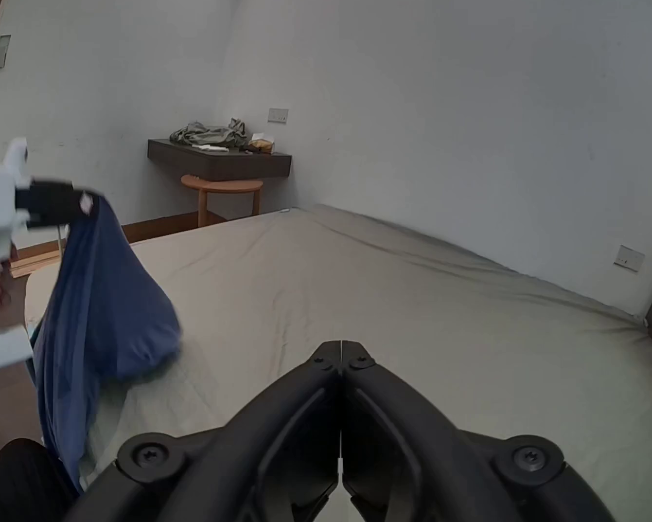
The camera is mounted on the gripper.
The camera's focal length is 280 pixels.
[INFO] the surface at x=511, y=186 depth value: 1044 mm
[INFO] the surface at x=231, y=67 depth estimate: 1769 mm
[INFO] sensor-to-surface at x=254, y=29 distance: 1548 mm
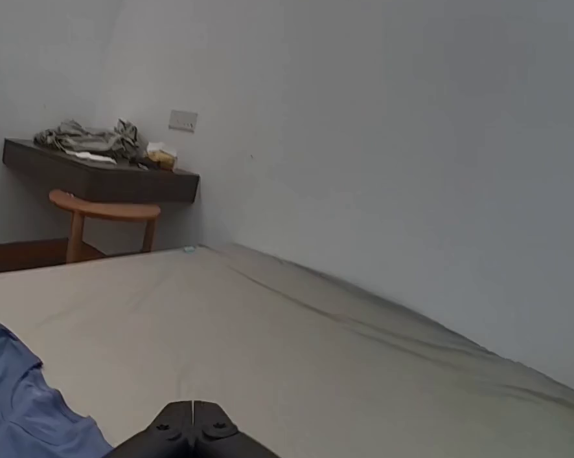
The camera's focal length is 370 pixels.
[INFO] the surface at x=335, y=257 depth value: 1451 mm
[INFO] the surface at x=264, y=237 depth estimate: 1583 mm
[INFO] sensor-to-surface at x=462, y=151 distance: 1223 mm
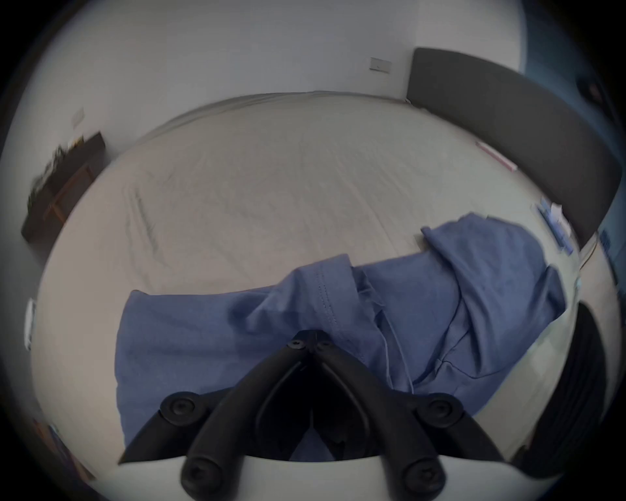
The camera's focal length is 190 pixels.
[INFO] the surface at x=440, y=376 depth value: 96 mm
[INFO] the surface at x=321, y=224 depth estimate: 187 mm
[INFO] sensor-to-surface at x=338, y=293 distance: 115 mm
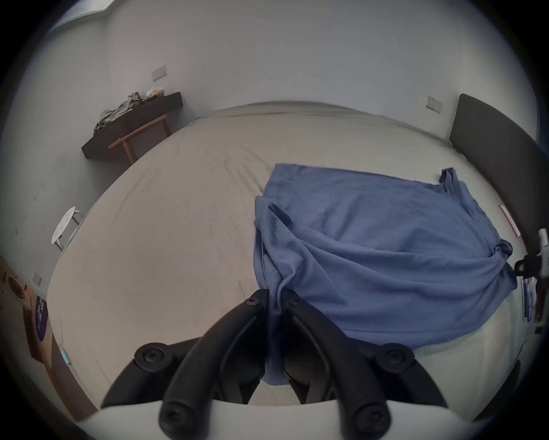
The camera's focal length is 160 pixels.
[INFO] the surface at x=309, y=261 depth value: 159 mm
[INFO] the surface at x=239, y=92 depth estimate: 922 mm
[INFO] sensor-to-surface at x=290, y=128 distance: 546 mm
